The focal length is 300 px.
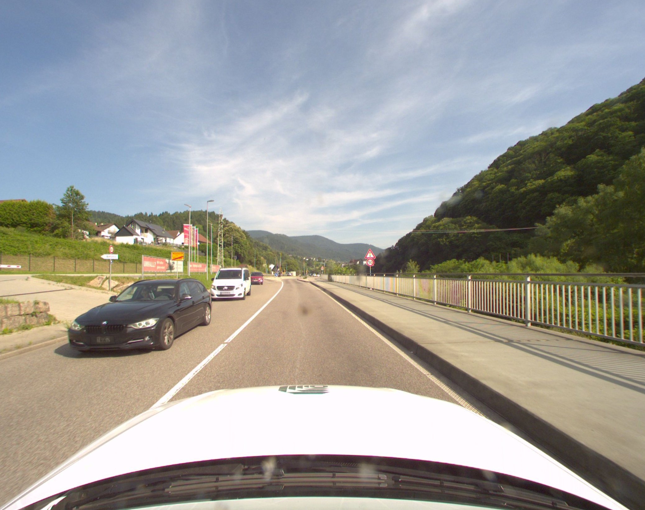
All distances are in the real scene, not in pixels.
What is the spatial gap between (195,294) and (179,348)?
1.87 meters

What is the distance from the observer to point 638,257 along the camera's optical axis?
6058cm

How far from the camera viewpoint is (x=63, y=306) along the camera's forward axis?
34.9 ft

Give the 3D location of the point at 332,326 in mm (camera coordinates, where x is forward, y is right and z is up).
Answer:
(8355, 240, -1971)

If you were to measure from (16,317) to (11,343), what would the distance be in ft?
5.22

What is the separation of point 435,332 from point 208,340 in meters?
5.00

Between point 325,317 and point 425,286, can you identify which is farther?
point 425,286

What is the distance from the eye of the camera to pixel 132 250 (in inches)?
2511

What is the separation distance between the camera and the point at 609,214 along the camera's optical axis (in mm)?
62396

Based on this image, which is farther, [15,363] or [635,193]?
[635,193]

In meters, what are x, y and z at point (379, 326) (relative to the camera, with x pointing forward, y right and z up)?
(8.08, 1.49, -1.90)

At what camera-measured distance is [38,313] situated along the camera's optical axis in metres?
7.74

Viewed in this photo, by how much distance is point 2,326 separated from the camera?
6649mm

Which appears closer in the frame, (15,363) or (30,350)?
(15,363)

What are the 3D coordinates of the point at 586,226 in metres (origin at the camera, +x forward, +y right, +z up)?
(74.88, 60.01, 6.25)

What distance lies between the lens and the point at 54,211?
52.2 m

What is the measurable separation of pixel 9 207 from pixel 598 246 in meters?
117

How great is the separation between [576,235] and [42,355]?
96697 mm

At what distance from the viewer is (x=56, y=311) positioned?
31.9 ft

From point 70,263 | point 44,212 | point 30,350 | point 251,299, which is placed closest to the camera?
point 30,350

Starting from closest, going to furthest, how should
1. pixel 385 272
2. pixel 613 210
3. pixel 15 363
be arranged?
pixel 15 363 < pixel 385 272 < pixel 613 210

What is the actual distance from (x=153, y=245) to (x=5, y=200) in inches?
1129

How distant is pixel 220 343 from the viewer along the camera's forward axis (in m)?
6.33
